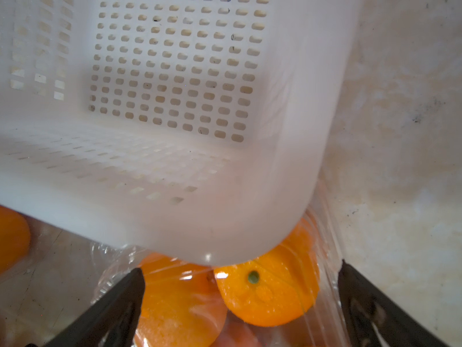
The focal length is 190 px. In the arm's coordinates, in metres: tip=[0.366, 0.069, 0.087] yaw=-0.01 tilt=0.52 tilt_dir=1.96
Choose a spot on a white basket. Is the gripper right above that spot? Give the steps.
White basket: at (145, 119)
Where the gripper would land: (245, 259)
Gap right in the image ≈ -0.116 m
Gap up in the image ≈ 0.099 m
Image right, in the arm's axes = (cos(yaw), sin(yaw)) = (cos(-0.01), sin(-0.01)) = (1.000, -0.010)
Image up, in the arm's axes = (-sin(yaw), cos(yaw)) = (0.010, 1.000)
Move = gap right × image right + gap up × image up = -0.116 × (1.000, -0.010) + 0.099 × (0.010, 1.000) = (-0.115, 0.100) m
Goal = tip + move = (0.366, 0.069) + (-0.115, 0.100) = (0.251, 0.169) m
Length of the move = √((-0.115)² + 0.100²) = 0.152 m
Lined up (within 0.02 m)? 0.152 ≥ 0.02, so no
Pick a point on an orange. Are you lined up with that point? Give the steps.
Orange: at (270, 287)
Where the gripper would land: (245, 259)
Gap right in the image ≈ 0.014 m
Gap up in the image ≈ -0.015 m
Image right, in the arm's axes = (cos(yaw), sin(yaw)) = (cos(-0.01), sin(-0.01)) = (1.000, -0.010)
Image up, in the arm's axes = (-sin(yaw), cos(yaw)) = (0.010, 1.000)
Move = gap right × image right + gap up × image up = 0.014 × (1.000, -0.010) + (-0.015) × (0.010, 1.000) = (0.014, -0.015) m
Goal = tip + move = (0.366, 0.069) + (0.014, -0.015) = (0.380, 0.054) m
Length of the move = √(0.014² + (-0.015)²) = 0.021 m
Lined up (within 0.02 m)? 0.021 ≥ 0.02, so no
